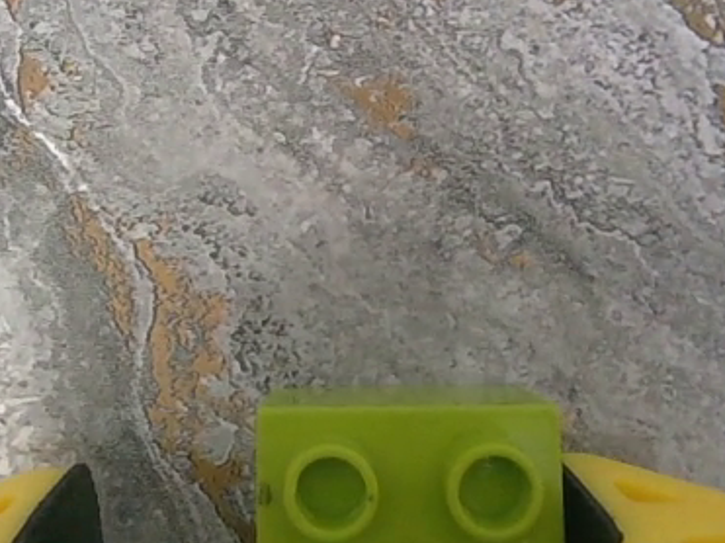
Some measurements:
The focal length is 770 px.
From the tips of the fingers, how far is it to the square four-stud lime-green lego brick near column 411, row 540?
0.8 in
